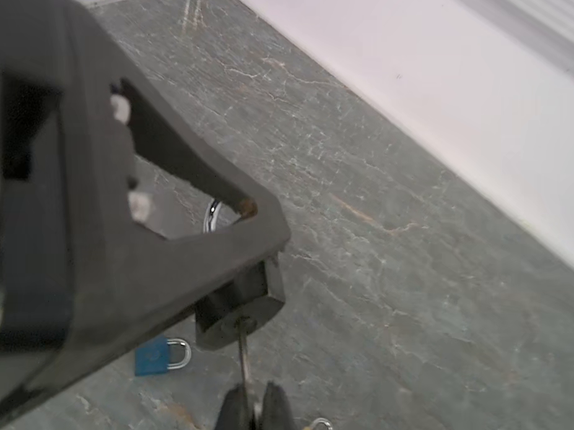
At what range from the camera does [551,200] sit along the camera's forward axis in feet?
1.89

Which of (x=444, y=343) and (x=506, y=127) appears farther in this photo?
(x=506, y=127)

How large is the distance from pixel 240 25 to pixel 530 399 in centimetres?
56.8

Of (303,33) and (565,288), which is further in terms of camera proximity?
(303,33)

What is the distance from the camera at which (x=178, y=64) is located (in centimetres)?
52.6

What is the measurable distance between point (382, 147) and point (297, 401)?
1.117 ft

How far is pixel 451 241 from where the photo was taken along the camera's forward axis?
20.31 inches

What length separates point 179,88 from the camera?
50.2cm

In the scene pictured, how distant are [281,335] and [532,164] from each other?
408mm

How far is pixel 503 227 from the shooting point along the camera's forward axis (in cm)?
56.4

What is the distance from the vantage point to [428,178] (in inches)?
22.40

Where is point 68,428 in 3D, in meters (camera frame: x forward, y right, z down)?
(0.280, -0.148, 0.133)

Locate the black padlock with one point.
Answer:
(238,307)

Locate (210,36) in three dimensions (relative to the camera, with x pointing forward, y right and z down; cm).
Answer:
(58.7, -11.3, -24.8)

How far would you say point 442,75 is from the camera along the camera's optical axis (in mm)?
578

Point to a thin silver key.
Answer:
[243,358]

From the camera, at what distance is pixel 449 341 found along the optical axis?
1.422 ft

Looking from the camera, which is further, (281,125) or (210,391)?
(281,125)

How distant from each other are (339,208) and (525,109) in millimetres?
273
